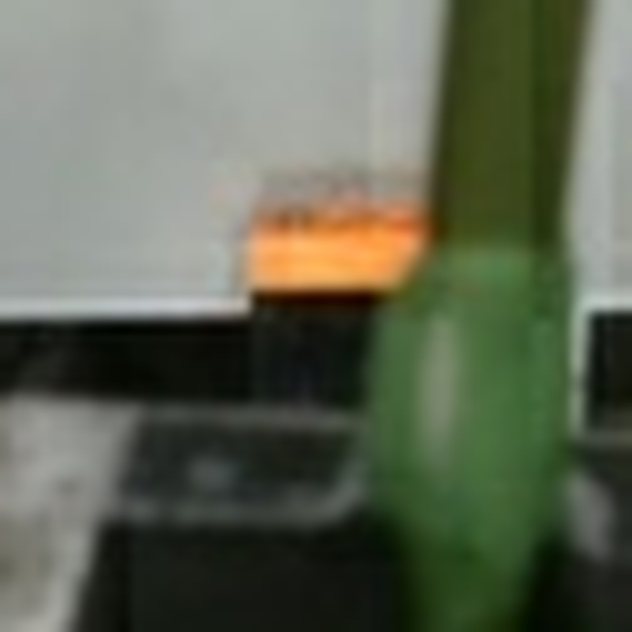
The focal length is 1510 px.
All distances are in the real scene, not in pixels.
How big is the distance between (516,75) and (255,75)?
0.29 meters

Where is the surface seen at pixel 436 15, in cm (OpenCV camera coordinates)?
(2.7, -6.8, 34.3)

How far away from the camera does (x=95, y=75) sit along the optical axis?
1.160 feet

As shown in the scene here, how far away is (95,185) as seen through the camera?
0.36 meters

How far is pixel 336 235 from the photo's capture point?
13.85 inches

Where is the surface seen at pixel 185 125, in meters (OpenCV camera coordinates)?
(-0.030, -0.045, 0.357)

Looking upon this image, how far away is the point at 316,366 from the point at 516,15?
294mm

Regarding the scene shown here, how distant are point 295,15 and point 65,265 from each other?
0.278ft

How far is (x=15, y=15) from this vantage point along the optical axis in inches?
13.73

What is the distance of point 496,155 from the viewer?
70mm

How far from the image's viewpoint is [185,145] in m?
0.36

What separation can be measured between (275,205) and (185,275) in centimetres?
2.9

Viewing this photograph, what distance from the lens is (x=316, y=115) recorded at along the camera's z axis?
0.35 m

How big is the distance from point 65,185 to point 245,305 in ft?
0.17

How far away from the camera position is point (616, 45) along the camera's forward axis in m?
0.34

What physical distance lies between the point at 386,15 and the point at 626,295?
0.09 metres

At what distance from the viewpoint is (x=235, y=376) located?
137.0 centimetres

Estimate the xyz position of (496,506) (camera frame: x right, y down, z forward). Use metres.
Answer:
(0.008, 0.008, 0.067)
